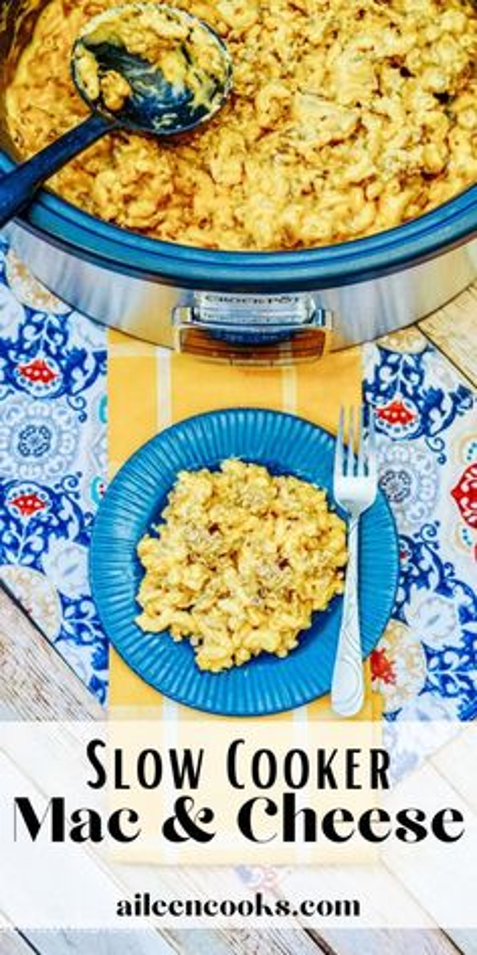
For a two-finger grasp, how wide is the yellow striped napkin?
0.15 meters
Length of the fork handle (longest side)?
0.13 meters
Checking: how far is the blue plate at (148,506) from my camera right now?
1.53 meters
